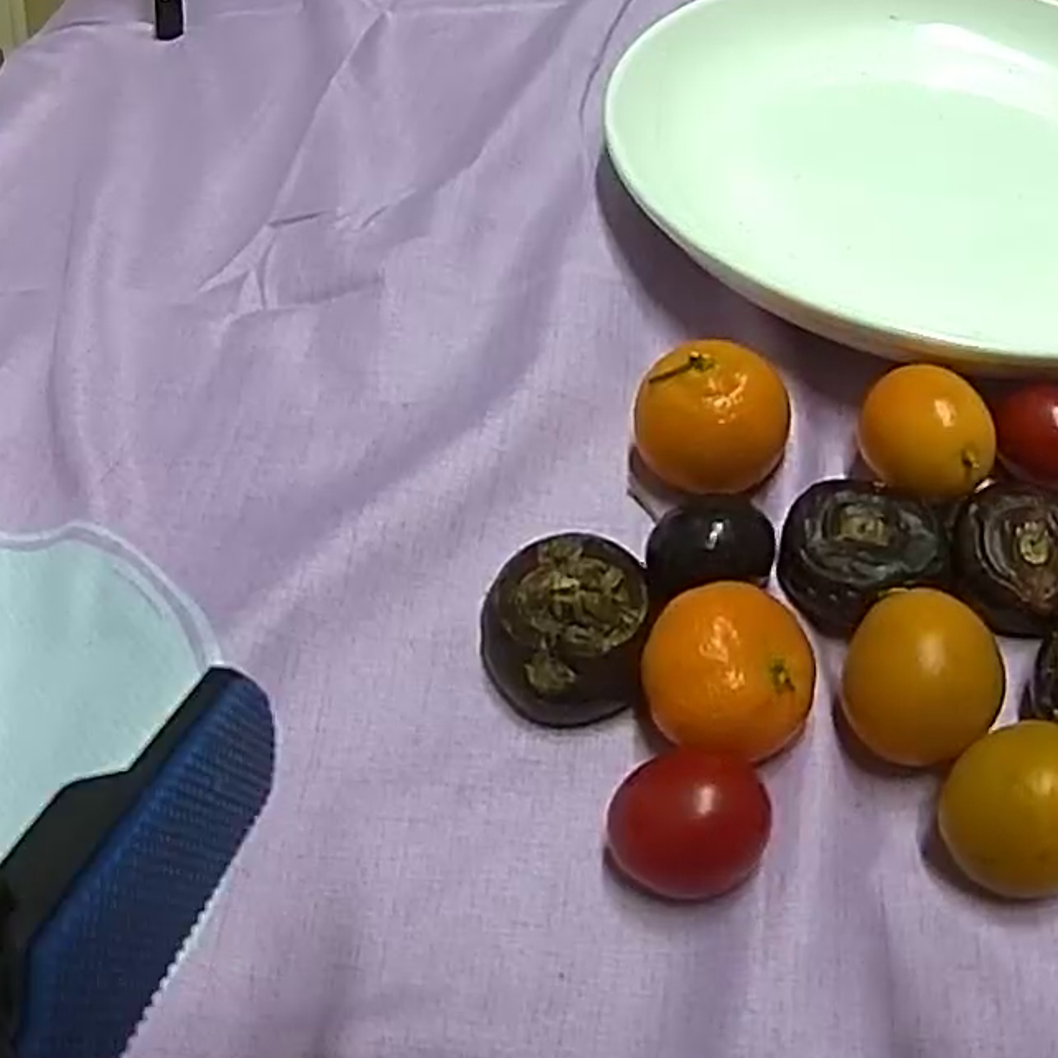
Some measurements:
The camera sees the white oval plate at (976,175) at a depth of 0.362 m.
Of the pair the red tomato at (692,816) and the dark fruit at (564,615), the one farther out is the dark fruit.
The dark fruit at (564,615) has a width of 0.036 m.
